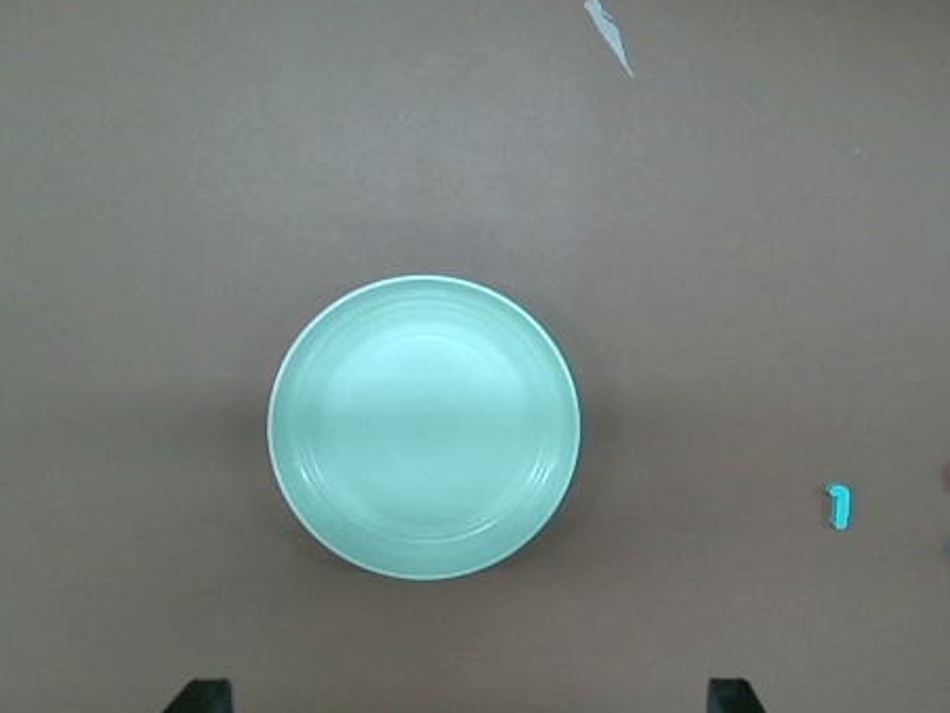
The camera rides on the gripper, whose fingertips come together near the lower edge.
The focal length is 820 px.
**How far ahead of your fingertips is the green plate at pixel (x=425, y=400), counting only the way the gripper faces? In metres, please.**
0.375 m.

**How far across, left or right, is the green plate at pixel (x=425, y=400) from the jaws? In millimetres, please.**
Left: 55 mm.

